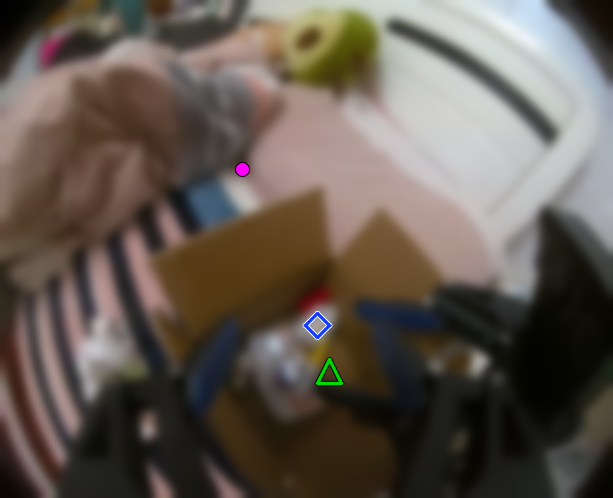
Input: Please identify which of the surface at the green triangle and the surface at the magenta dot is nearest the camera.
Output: The surface at the green triangle
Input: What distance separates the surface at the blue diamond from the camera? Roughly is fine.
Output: Approx. 255 mm
